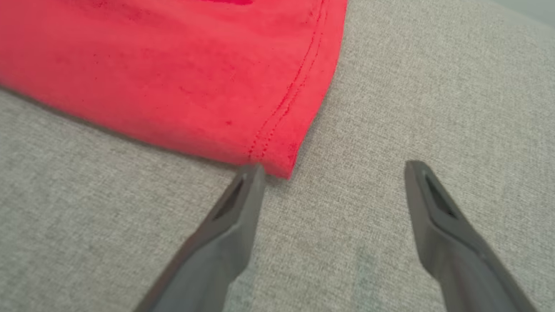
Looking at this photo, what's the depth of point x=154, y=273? ~13.6 cm
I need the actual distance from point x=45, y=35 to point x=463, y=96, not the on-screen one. ~21.6 cm
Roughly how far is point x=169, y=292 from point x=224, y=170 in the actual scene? ~9.1 cm
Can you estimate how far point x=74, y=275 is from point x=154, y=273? ~2.7 cm
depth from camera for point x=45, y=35 ~15.5 cm
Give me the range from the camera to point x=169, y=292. ~6.8 cm
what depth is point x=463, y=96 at ~20.4 cm
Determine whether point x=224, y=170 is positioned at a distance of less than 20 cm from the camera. yes
